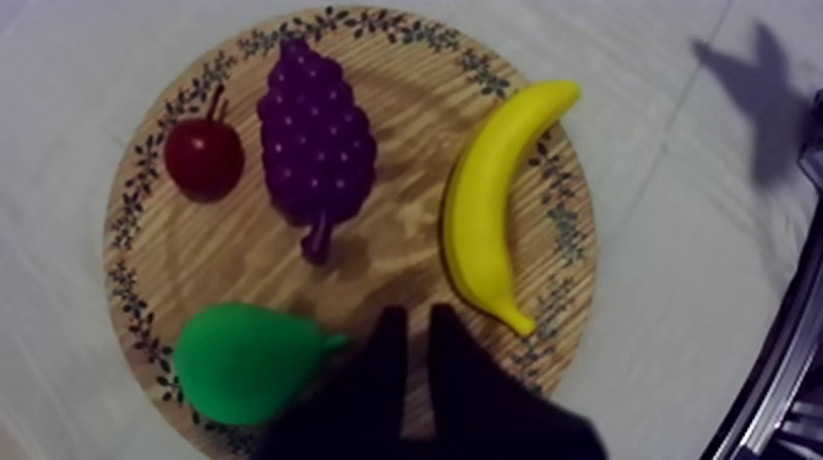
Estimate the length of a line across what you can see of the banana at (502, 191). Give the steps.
True size ≈ 13.7 cm
Opposite edges: (481, 309), (522, 89)
Size in pixels = sqrt((522 - 481)^2 + (309 - 89)^2) = 224 px
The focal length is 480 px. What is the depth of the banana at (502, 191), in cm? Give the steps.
Distance = focal length * true size / size in pixels = 480 * 13.7 / 224 = 29.4 cm
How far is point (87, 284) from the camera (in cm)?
29.7
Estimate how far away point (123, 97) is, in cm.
32.9
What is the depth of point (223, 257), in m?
0.300
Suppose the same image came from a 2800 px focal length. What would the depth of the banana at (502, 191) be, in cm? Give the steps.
Distance = focal length * true size / size in pixels = 2800 * 13.7 / 224 = 171.2 cm
